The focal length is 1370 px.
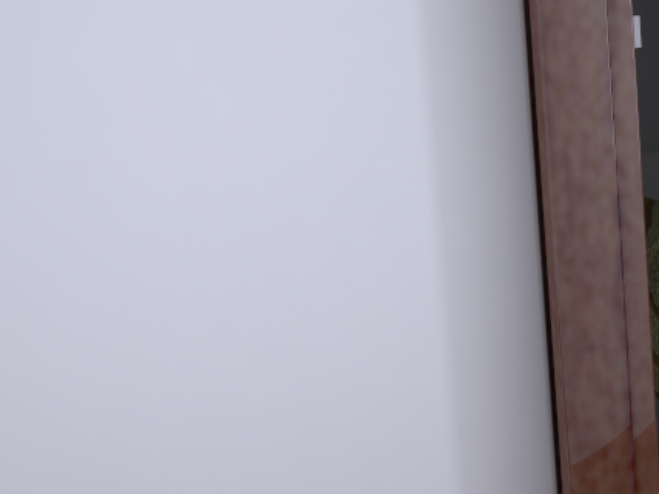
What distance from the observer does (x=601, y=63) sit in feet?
3.51

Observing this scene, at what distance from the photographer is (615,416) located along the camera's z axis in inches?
44.3

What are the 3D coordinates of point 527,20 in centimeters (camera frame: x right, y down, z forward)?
(17, -20, 120)

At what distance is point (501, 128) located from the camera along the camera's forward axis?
3.66 ft

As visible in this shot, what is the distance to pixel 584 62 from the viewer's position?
1066mm

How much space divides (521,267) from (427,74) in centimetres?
18

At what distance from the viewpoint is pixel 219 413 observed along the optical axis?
1.10 m

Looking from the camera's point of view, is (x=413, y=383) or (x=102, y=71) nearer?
(x=102, y=71)

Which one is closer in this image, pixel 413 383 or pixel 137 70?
pixel 137 70

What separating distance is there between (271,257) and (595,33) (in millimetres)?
309

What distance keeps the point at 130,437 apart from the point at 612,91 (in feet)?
1.54

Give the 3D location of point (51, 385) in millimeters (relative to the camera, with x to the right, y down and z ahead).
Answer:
(-217, 108, 1066)

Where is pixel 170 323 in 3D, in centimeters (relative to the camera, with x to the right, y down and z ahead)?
(-13, 6, 108)

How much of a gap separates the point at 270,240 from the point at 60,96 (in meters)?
0.20

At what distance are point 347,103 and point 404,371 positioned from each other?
0.74ft

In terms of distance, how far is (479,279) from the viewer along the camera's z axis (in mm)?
1134

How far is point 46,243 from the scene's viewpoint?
104cm

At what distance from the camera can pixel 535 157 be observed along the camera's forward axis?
122 centimetres

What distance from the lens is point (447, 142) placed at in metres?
1.11
